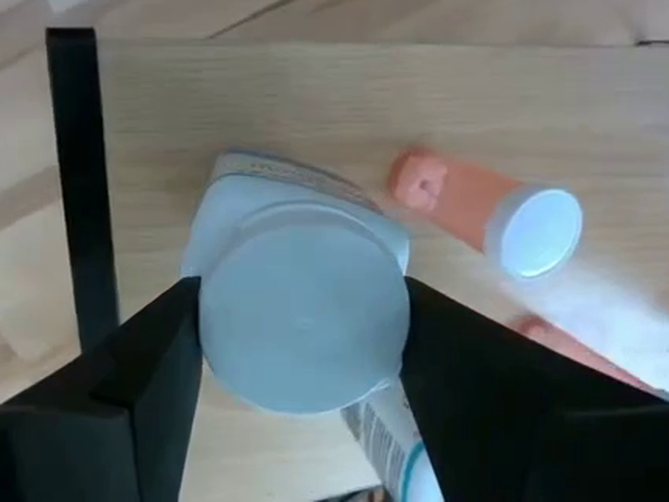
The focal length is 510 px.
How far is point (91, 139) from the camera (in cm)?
15.2
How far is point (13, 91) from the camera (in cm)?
28.9
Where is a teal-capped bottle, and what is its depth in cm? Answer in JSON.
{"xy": [301, 303], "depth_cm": 9.2}
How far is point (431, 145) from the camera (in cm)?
20.9
